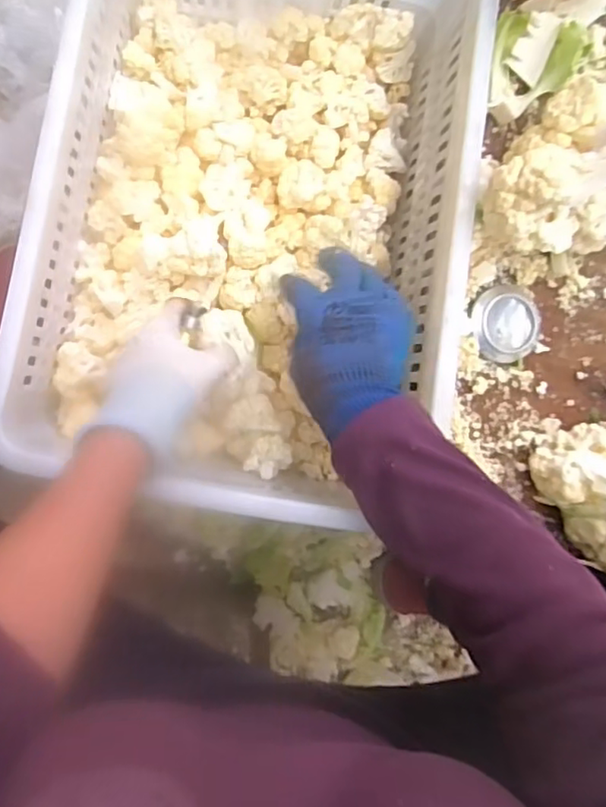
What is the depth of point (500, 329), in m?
0.484
